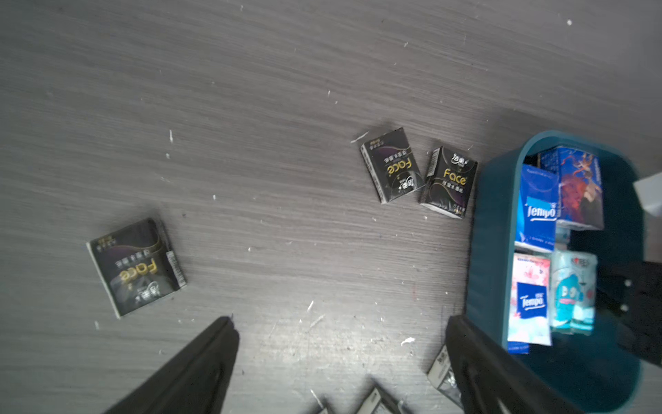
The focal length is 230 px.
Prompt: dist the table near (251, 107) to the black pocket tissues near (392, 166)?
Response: 6.1 in

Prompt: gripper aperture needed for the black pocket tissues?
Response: 1.9 in

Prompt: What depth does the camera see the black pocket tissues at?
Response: 9.3 in

